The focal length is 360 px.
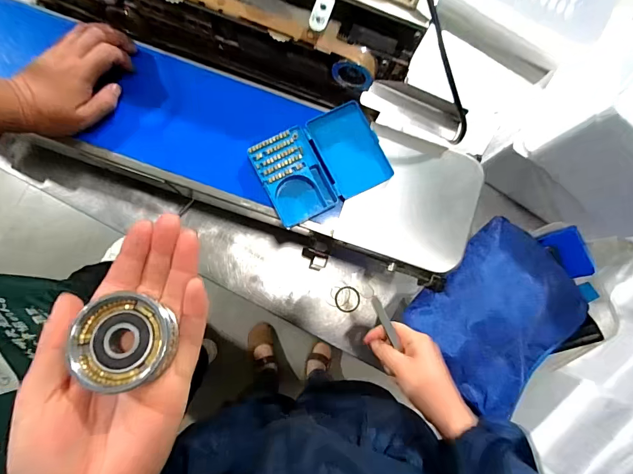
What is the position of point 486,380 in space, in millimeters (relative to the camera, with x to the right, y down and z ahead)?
(212, 179, 451)

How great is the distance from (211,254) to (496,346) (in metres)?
0.416

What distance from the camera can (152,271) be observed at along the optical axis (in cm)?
20.4

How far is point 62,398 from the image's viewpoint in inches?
7.15

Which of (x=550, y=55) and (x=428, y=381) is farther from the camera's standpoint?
(x=550, y=55)

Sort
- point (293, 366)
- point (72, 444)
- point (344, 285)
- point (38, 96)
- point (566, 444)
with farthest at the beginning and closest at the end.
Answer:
point (293, 366) > point (566, 444) > point (344, 285) > point (38, 96) > point (72, 444)

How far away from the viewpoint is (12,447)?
175 mm

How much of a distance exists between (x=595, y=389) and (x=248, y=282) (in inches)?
34.80

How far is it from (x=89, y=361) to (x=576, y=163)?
1.854 ft

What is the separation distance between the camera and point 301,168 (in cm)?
41.6

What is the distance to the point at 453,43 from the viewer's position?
67.0 cm

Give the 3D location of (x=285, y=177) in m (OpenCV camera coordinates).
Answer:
(-0.035, -0.068, 0.413)

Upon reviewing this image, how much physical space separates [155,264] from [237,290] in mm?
372

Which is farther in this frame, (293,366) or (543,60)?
(293,366)

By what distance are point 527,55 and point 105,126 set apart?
2.213 feet

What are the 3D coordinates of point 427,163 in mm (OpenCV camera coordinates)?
(140, -92, 457)

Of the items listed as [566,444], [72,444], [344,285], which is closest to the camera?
[72,444]

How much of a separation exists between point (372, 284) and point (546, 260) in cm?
24.6

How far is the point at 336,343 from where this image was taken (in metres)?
0.581

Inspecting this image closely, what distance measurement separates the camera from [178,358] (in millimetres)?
197

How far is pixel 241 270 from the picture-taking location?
0.568m

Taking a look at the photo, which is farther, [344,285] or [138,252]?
[344,285]

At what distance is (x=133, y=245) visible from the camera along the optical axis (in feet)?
0.656
